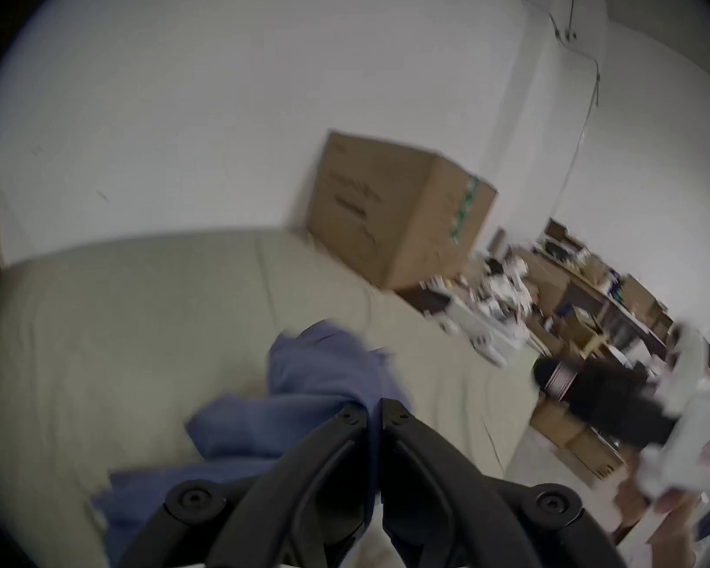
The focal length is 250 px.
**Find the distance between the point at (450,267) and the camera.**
103.3 cm

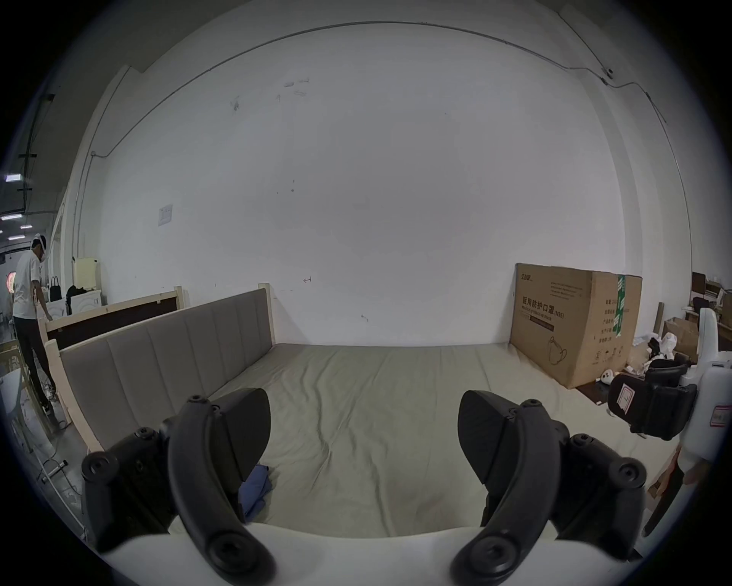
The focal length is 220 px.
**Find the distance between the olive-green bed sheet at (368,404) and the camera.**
68.9 cm

